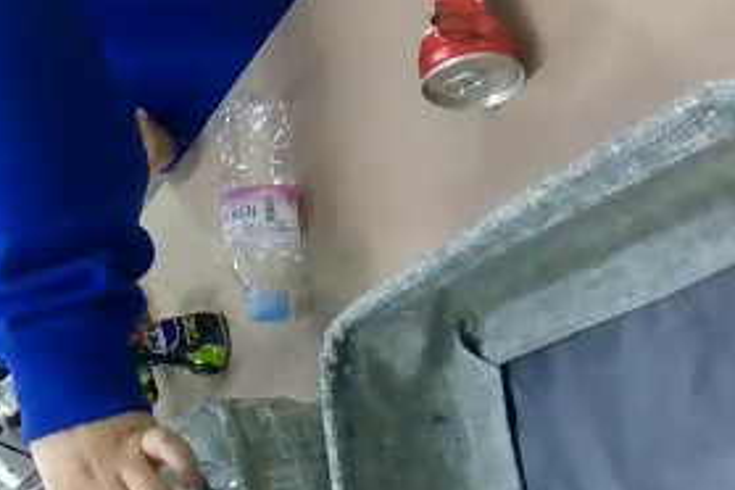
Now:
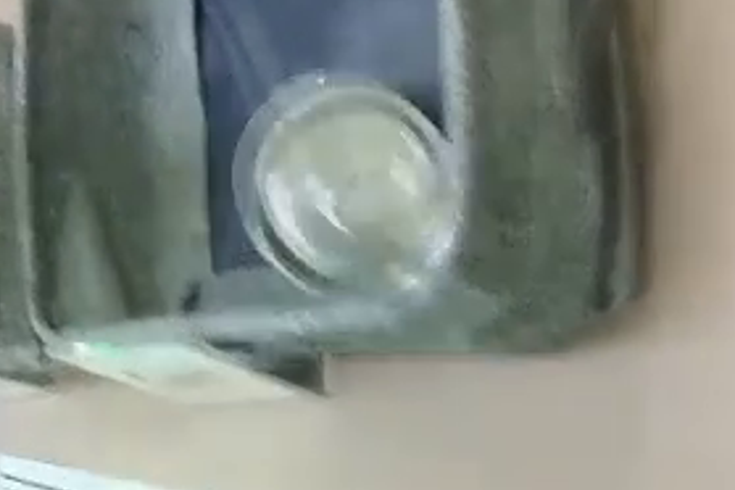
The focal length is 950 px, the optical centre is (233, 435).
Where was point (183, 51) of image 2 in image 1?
[496, 446]
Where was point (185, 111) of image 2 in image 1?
out of view
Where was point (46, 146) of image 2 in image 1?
out of view
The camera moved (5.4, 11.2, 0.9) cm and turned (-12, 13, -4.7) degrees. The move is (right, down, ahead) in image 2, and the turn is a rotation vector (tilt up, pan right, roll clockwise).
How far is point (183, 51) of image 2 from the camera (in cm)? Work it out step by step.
Same point in image 1: (496, 446)
Lens distortion: too large to triangulate
Depth ≈ 46.3 cm
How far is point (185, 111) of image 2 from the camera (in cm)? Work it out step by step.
Same point in image 1: out of view, so can't triangulate
Depth ≈ 46.9 cm
